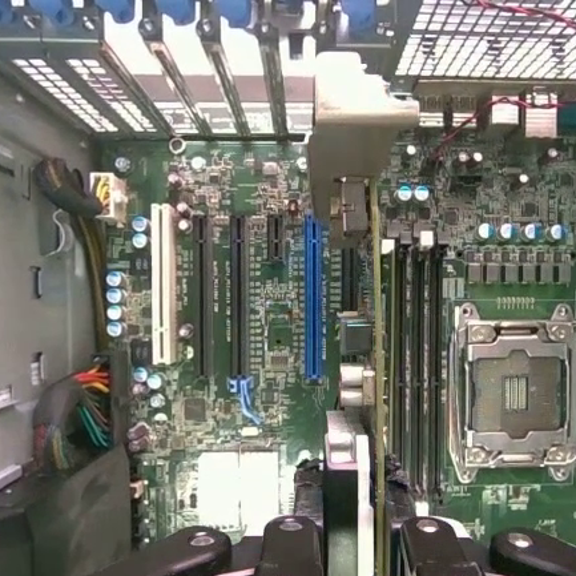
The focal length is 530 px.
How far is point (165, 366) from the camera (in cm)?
29.3
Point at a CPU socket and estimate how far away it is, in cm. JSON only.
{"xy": [514, 389], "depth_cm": 29.9}
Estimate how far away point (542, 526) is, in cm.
30.5
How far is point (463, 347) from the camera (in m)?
0.296
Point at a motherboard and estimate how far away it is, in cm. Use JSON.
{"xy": [516, 240], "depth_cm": 29.7}
